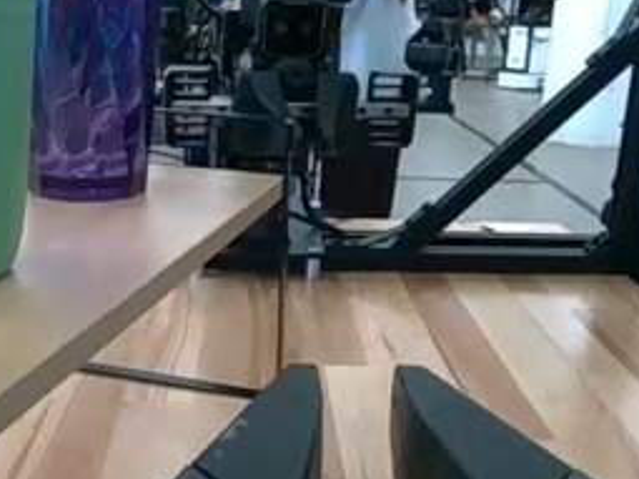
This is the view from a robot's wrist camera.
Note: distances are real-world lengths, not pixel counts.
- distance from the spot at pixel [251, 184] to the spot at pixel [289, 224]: 32.5cm
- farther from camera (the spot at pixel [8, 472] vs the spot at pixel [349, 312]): the spot at pixel [349, 312]
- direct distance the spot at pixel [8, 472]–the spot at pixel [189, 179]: 18.5cm
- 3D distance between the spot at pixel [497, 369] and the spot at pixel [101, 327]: 37.6cm
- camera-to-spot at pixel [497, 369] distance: 57.6cm
